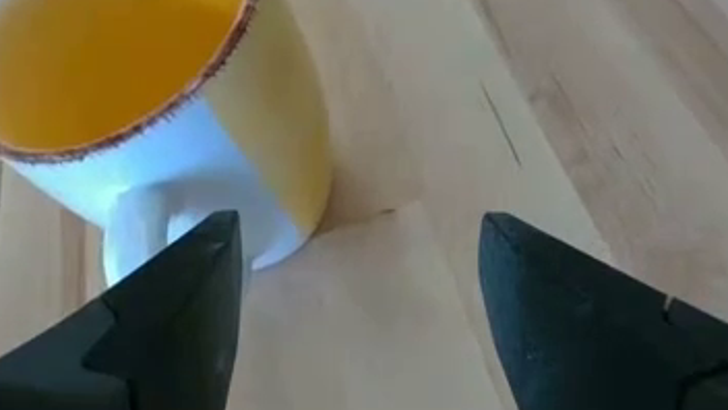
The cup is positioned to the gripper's left.
